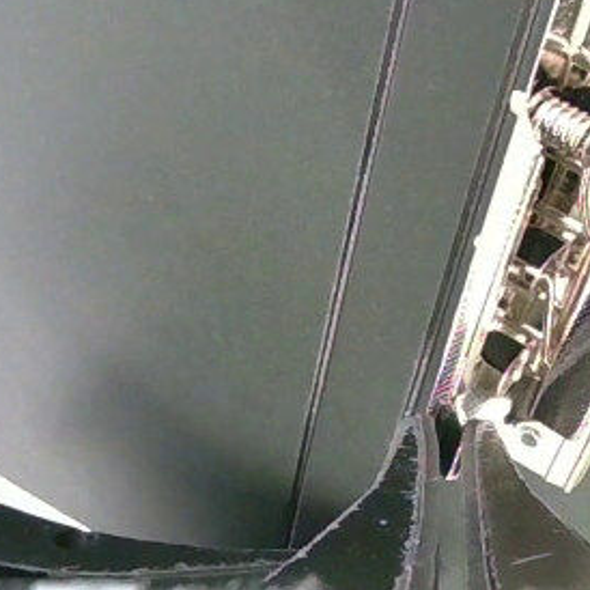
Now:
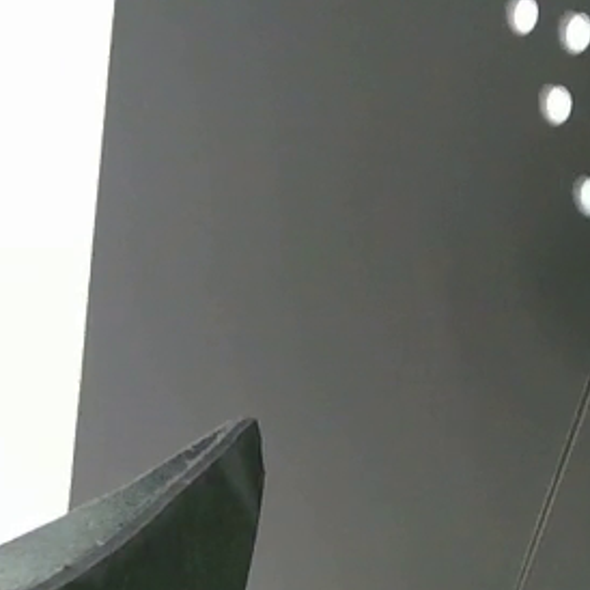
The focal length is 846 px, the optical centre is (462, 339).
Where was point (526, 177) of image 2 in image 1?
out of view
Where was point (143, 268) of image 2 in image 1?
out of view
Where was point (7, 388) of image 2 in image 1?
out of view
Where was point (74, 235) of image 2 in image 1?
out of view
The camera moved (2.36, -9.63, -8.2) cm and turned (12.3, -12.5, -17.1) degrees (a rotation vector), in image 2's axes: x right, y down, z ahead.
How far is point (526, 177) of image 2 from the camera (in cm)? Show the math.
Match in image 1: out of view, so can't triangulate
Estimated depth: about 17.8 cm
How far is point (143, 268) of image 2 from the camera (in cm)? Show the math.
Match in image 1: out of view, so can't triangulate
Estimated depth: about 30.8 cm
